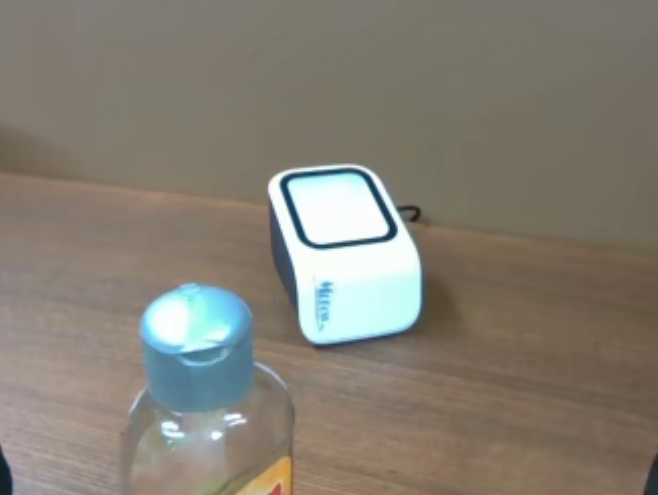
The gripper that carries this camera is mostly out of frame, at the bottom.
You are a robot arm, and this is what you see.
What is the lateral distance, with direction, from the gripper tips to the bottle at (208, 423)? Roughly is fine. Reply in plain English. It comes to 33 millimetres left.
With 30 millimetres more along my pointing direction, would I still be short of the bottle at (208, 423)? (Y/N) Y
